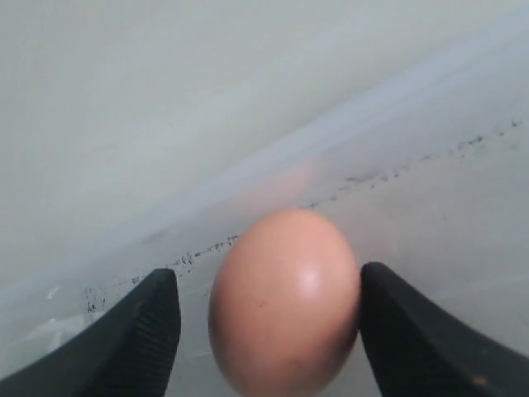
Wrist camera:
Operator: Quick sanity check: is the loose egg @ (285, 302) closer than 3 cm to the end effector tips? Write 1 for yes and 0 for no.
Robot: 1
